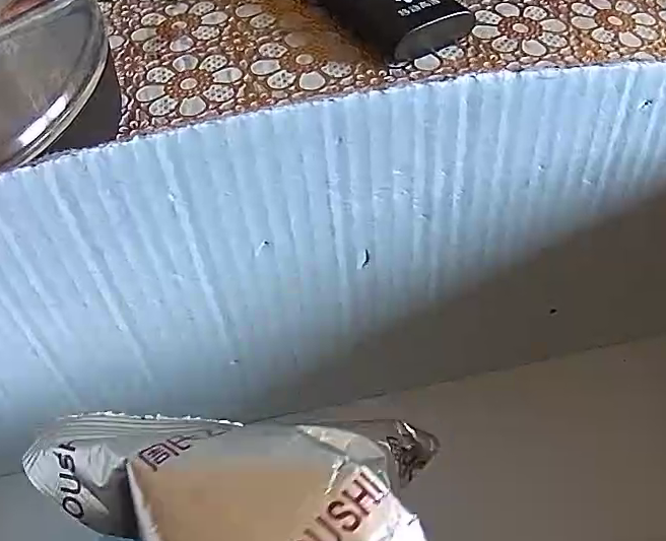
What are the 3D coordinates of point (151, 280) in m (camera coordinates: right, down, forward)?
(-0.038, 0.002, 0.157)

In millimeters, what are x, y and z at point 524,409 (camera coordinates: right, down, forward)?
(55, 39, 212)

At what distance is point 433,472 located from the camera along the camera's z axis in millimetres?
203

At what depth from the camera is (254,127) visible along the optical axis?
0.438 feet

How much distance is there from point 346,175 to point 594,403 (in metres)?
0.114

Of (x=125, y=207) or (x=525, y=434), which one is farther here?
(x=525, y=434)

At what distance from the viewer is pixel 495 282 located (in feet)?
0.603

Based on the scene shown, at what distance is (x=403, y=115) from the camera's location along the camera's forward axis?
5.42 inches

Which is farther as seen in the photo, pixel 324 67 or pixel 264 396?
pixel 324 67

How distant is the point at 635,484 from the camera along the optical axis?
0.645 ft

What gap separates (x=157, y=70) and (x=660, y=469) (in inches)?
9.94

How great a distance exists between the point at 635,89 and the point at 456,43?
0.189 metres

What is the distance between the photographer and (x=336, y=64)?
31.3 centimetres

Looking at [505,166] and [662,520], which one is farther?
[662,520]

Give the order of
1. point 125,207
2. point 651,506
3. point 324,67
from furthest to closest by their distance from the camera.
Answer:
1. point 324,67
2. point 651,506
3. point 125,207

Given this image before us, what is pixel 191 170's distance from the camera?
138 millimetres

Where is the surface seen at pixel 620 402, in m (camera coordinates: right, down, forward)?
(0.085, 0.037, 0.212)

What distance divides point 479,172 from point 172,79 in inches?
7.80

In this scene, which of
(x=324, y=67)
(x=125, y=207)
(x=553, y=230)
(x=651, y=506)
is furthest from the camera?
(x=324, y=67)

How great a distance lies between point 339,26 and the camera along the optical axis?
0.328m

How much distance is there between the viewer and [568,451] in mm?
204

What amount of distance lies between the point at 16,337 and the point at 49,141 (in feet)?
0.402
